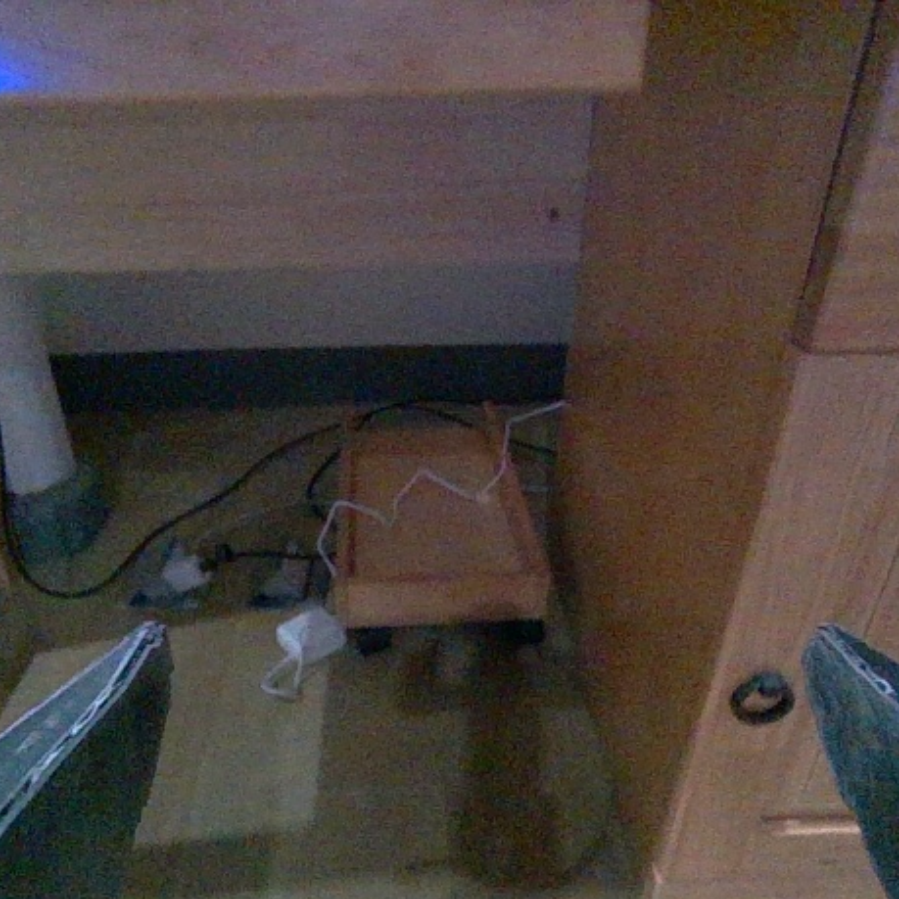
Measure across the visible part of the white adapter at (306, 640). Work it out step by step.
Real span ≈ 11.5 cm
Opposite edges: (260, 687), (333, 615)
Span in pixels = √((333 − 260)² + (687 − 615)²) = 103 px
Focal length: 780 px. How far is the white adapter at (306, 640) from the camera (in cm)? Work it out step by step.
Distance = focal length × real span ÷ span in pixels = 780 × 11.5 ÷ 103 = 87.1 cm
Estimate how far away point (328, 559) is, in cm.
96.7
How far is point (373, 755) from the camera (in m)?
0.776
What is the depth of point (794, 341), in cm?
39.1
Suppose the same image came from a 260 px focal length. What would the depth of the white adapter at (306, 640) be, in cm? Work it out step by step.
Distance = focal length × real span ÷ span in pixels = 260 × 11.5 ÷ 103 = 29.0 cm
